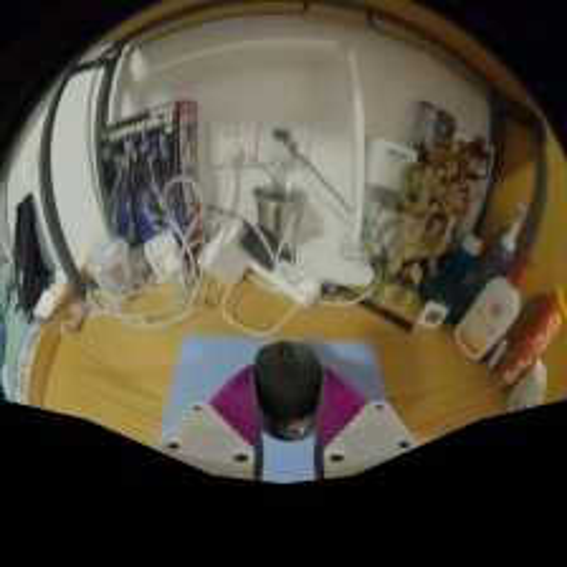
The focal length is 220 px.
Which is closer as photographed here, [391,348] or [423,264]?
[391,348]

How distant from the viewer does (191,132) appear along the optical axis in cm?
29.6

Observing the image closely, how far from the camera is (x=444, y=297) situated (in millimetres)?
328

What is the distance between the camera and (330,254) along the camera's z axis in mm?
413

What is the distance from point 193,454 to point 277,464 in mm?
165

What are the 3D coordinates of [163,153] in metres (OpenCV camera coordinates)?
(-0.197, -0.211, 0.273)

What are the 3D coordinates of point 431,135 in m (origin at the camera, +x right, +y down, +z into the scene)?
(0.252, -0.252, 0.244)

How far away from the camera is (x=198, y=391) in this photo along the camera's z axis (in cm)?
22.7

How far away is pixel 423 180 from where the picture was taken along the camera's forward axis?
25.7 centimetres

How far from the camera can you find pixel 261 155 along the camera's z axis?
353mm

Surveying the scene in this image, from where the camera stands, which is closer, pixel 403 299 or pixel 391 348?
pixel 391 348

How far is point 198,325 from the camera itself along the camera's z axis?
0.302 meters

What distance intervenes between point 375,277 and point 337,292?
0.102 meters

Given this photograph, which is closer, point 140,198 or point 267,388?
point 267,388

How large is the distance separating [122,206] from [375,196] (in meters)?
0.507

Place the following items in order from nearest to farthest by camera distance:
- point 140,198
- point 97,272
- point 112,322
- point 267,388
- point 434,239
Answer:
1. point 267,388
2. point 97,272
3. point 112,322
4. point 140,198
5. point 434,239

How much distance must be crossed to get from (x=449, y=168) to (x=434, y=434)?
43.3 cm

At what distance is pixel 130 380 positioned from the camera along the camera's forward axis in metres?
0.219

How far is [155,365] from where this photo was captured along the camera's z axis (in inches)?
9.59

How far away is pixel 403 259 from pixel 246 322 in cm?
27.4

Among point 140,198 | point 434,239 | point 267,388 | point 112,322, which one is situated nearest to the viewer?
point 267,388

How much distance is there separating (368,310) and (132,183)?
18.58 inches

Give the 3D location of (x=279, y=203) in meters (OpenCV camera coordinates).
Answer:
(-0.007, -0.122, 0.327)
